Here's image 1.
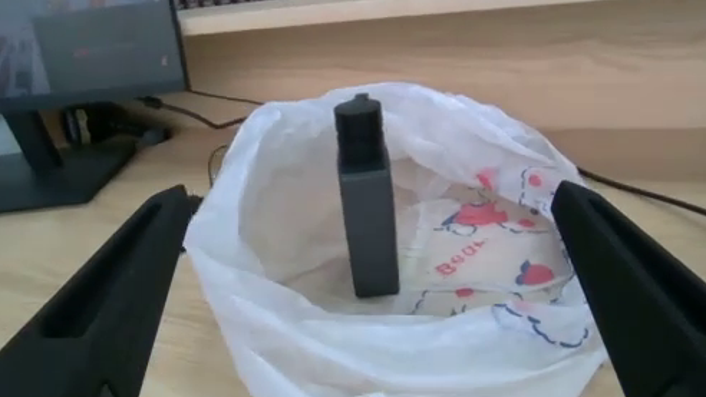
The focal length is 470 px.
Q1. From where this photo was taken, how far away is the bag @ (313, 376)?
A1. 244 millimeters, roughly.

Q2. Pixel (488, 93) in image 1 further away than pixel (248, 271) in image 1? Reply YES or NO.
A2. YES

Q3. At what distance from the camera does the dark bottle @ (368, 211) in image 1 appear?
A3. That's 313 millimeters.

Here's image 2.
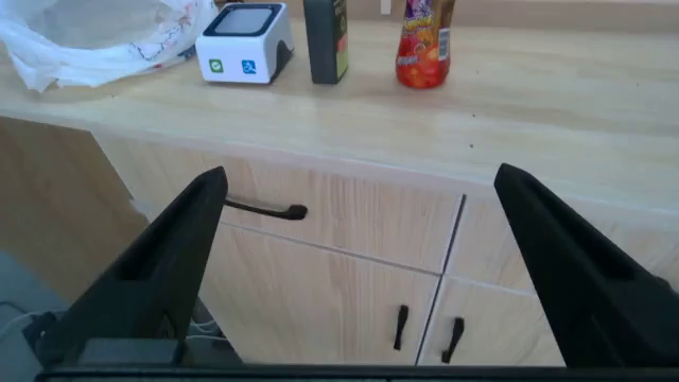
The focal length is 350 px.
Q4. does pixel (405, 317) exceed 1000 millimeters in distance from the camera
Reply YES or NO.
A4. NO

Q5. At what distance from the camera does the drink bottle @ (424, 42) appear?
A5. It's about 375 millimeters away.

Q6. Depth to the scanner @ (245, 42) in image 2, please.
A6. Depth: 420 millimeters.

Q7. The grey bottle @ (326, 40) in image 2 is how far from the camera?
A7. Looks like 405 millimeters.

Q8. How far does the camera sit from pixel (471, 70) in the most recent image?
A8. About 443 millimeters.

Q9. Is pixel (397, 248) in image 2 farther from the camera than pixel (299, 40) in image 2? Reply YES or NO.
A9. NO

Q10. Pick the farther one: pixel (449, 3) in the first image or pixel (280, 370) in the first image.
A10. Pixel (449, 3) in the first image sits farther back.

